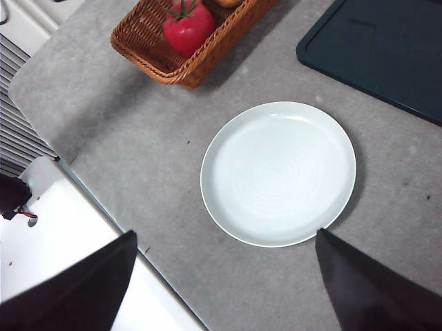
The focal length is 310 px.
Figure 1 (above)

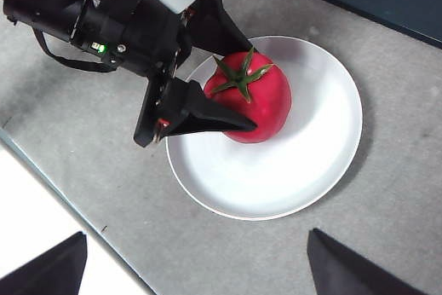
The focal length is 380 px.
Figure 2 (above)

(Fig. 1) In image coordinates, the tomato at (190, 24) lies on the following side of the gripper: left.
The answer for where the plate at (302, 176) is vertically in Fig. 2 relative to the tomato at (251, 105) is down.
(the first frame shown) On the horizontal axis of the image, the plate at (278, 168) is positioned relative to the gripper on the right.
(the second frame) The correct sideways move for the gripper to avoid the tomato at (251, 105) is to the left.
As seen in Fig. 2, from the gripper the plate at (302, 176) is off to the right.
